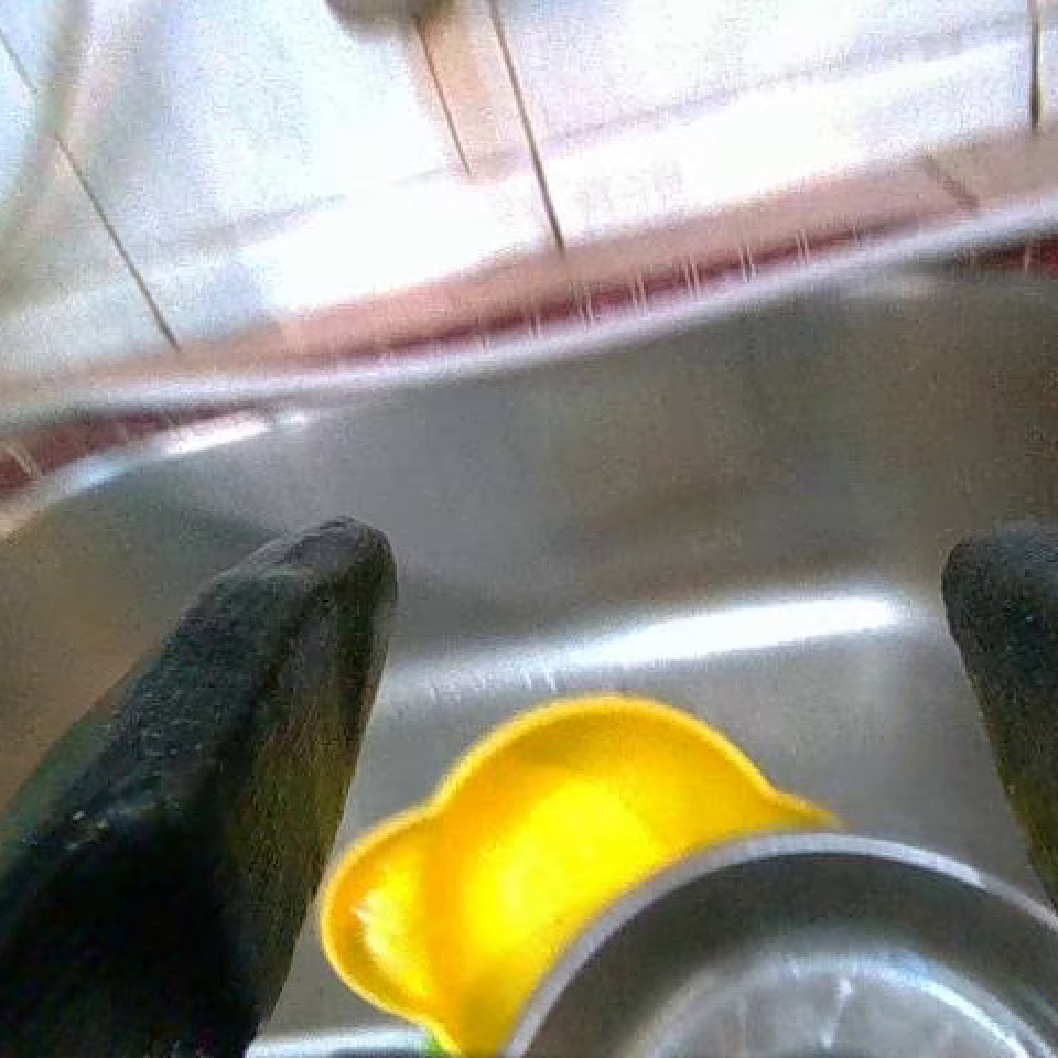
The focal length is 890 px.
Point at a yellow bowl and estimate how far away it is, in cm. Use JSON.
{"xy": [538, 849], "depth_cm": 26.6}
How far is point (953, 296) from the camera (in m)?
0.265
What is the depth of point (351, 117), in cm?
34.9
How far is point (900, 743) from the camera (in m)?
0.301
